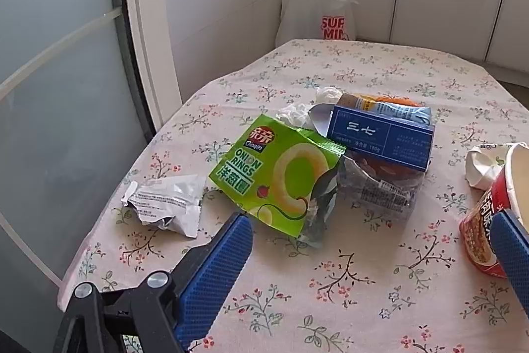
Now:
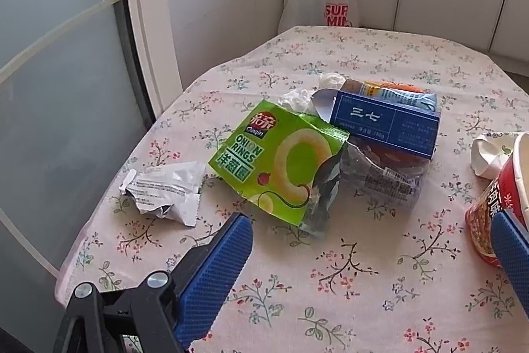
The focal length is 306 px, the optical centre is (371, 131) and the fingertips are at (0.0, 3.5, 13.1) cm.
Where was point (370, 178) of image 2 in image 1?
[366, 191]
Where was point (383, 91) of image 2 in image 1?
[379, 105]
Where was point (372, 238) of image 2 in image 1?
[369, 248]
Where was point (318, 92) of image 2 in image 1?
[315, 107]
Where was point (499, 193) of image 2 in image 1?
[491, 204]
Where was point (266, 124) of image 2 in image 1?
[264, 138]
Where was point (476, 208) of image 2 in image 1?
[470, 219]
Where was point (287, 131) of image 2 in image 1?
[285, 145]
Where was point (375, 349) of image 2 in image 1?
out of view
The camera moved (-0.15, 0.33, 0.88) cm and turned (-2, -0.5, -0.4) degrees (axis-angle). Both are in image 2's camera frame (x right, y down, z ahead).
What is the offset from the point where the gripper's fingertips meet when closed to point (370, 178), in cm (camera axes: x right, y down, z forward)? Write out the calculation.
In image 1: (366, 191)
Lens distortion: small
With the camera's turn undone = (366, 191) rotated by (2, 0.5, 0.4) degrees = (368, 180)
Shift in x = 368 - 370 = -2 px, too small to triangulate
Estimated depth ~ 27.8 cm
Right of the camera = (x - centre x) * depth / focal length = (370 - 371) * 27.8 / 306 = -0.1 cm
Down from the camera = (y - centre y) * depth / focal length = (178 - 131) * 27.8 / 306 = 4.3 cm
Offset = (right, down, depth) - fingertips = (-0.1, 4.3, 27.8) - (0.0, 3.5, 13.1) = (-0.1, 0.8, 14.7) cm
Between the fingers? no
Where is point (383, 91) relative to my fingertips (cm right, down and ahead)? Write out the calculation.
In image 1: (379, 105)
Lens distortion: small
With the camera's turn undone = (379, 105) rotated by (2, 0.5, 0.4) degrees = (382, 94)
Shift in y = 94 - 91 = 3 px, too small to triangulate
Estimated depth ~ 35.7 cm
Right of the camera = (x - centre x) * depth / focal length = (383 - 371) * 35.7 / 306 = 1.4 cm
Down from the camera = (y - centre y) * depth / focal length = (91 - 131) * 35.7 / 306 = -4.7 cm
Offset = (right, down, depth) - fingertips = (1.4, -4.7, 35.7) - (0.0, 3.5, 13.1) = (1.4, -8.2, 22.6) cm
Between the fingers? no
